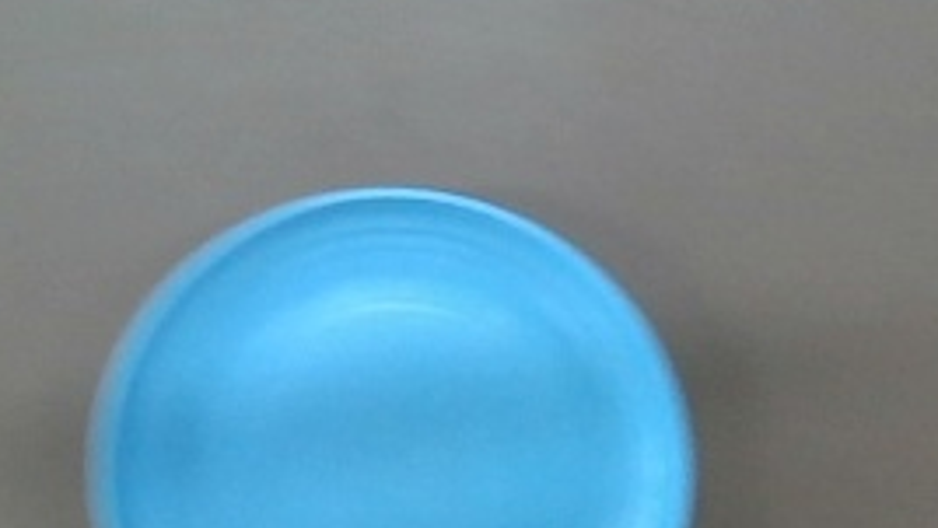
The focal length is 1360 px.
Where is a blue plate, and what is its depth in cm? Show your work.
Pixel: (393, 435)
Edges: (89, 473), (691, 473)
Apparent span = 691 - 89 = 602 px
Real span: about 19.9 cm
Distance = focal length * real span / apparent span = 1360 * 19.9 / 602 = 45.0 cm
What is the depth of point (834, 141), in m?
0.460
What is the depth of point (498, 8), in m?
0.444
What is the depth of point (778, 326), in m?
0.473
